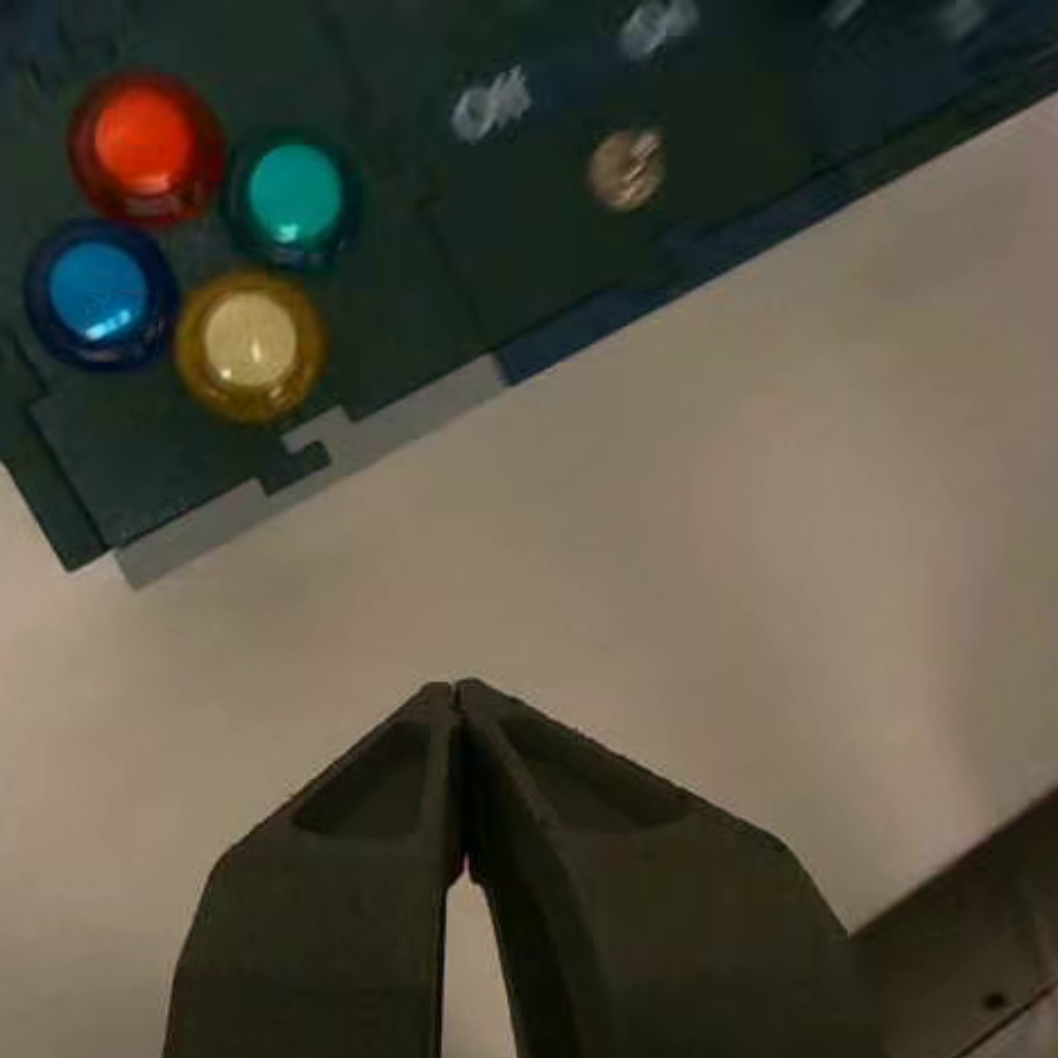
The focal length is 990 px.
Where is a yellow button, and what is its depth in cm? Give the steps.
Pixel: (250, 340)
Edges: (180, 330), (323, 366)
Span in pixels = sqrt((323 - 180)**2 + (366 - 330)**2) = 147 px
Physical span ~ 3.2 cm
Distance = focal length * physical span / span in pixels = 990 * 3.2 / 147 = 21.6 cm
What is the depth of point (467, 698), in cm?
13.0
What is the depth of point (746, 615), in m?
0.343
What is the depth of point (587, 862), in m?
0.085
